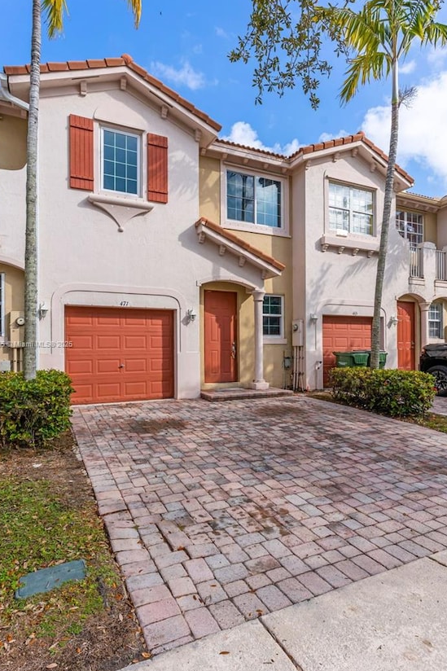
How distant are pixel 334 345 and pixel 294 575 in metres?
10.3

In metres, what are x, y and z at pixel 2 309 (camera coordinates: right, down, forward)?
(-4.88, -0.58, 8.73)

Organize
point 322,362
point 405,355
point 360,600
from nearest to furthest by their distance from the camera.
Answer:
point 360,600, point 322,362, point 405,355

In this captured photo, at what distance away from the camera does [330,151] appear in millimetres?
12138

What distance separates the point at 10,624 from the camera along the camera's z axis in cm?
230

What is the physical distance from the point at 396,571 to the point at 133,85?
11.0 metres

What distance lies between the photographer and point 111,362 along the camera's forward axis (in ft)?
31.5

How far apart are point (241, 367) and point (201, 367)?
1238 mm

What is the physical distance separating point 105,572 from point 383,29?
12.1 metres

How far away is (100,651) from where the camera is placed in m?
2.09

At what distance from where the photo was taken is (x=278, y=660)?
2033mm

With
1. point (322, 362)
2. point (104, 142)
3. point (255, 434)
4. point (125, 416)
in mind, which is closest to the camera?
point (255, 434)

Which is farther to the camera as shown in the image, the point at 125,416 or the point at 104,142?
the point at 104,142

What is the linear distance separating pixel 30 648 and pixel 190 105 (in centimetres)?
1101

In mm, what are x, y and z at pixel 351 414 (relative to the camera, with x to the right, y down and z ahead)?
(2806, 1729, 8547)

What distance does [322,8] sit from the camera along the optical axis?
19.1 feet

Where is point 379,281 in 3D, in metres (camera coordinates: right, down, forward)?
(3.89, -1.35, 9.80)

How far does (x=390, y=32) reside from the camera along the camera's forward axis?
9.46m

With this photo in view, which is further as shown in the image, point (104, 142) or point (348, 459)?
point (104, 142)

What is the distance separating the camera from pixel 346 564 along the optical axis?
2.93 metres

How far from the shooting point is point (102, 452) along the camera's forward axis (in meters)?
5.71

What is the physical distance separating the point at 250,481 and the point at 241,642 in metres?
2.47

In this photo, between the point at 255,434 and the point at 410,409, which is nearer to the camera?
the point at 255,434
